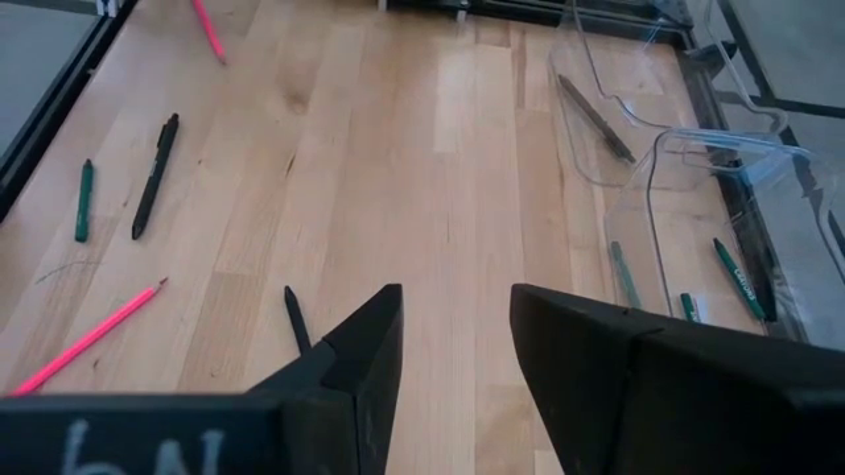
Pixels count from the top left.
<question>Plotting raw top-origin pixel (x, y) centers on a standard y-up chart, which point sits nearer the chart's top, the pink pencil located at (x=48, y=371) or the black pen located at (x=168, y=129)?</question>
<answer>The pink pencil.</answer>
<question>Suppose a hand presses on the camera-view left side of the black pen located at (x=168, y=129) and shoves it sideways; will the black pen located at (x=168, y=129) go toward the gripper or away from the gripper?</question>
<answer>Toward the gripper.</answer>
